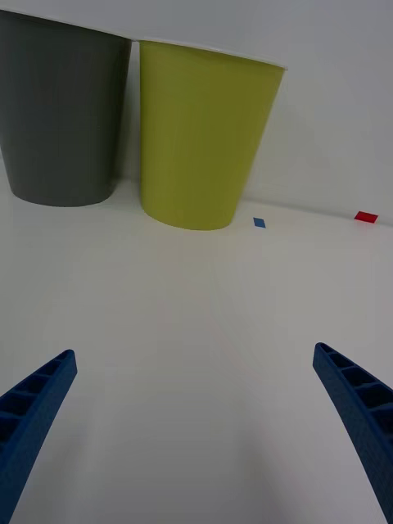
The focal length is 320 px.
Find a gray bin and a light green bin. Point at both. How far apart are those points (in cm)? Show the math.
Gray bin: at (60, 104), depth ≈ 39.7 cm
Light green bin: at (201, 129), depth ≈ 40.6 cm
Gap across the image ≈ 17.7 cm
Depth gap = 40.6 - 39.7 = 0.9 cm
Straight-line distance = √(gap across the image² + depth gap²) = √(17.7² + 0.9²) = 17.7 cm
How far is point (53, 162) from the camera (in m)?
0.437
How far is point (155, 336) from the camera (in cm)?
29.0
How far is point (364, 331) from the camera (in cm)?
35.0
